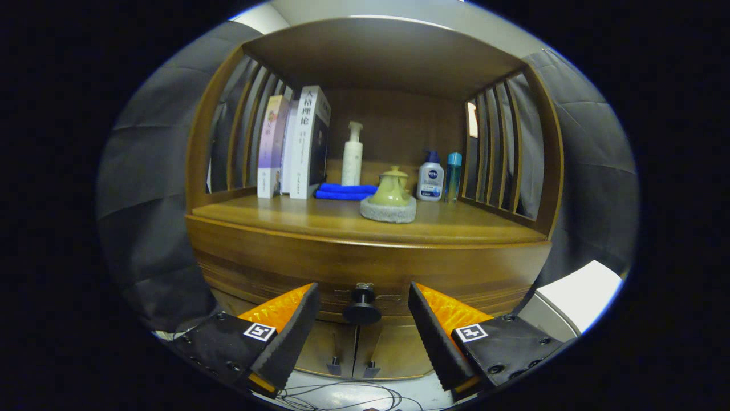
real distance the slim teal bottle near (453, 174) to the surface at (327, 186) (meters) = 0.302
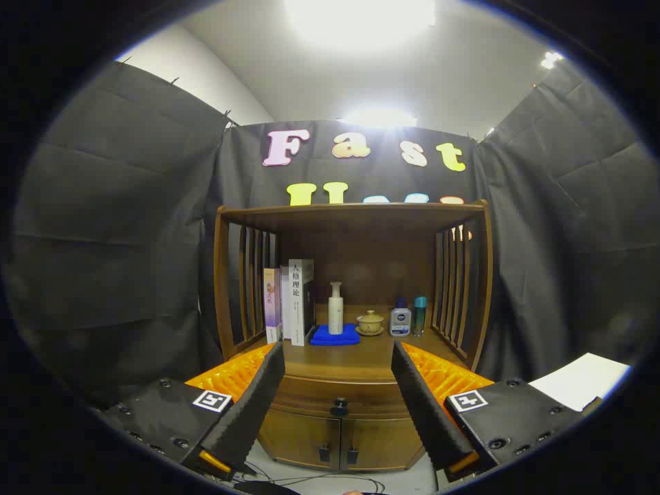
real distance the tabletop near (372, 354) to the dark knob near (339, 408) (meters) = 0.195
